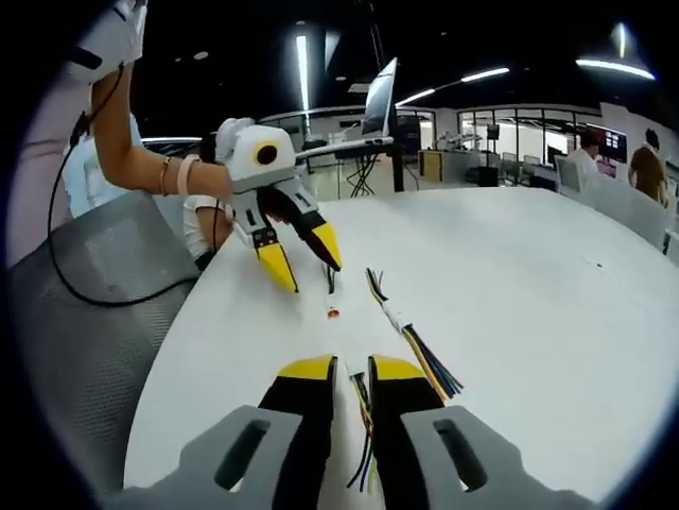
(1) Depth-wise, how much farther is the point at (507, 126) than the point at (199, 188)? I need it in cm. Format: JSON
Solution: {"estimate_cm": 331.5}
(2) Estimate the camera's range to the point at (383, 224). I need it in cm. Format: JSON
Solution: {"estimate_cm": 38.8}
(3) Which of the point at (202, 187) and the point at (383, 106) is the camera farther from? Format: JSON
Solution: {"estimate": "point at (383, 106)"}
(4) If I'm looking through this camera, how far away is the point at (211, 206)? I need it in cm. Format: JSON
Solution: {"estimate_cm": 64.2}
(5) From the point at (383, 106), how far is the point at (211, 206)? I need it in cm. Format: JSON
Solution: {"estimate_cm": 62.4}
